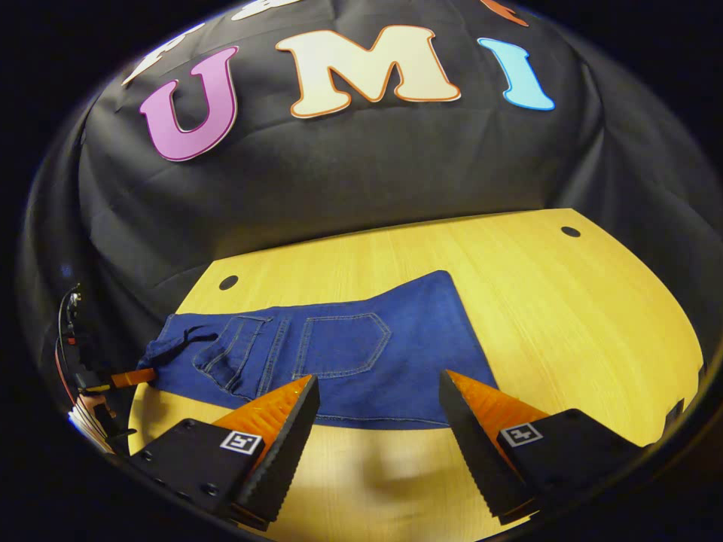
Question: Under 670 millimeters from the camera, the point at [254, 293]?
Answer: yes

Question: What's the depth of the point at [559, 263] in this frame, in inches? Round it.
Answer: 15 inches

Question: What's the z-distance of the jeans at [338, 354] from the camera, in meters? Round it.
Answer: 0.30 meters

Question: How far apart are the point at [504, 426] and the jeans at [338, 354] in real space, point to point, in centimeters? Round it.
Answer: 26 centimeters

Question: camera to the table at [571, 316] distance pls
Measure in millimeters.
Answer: 269 millimeters

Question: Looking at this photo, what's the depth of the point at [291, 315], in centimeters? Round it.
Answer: 39 centimeters

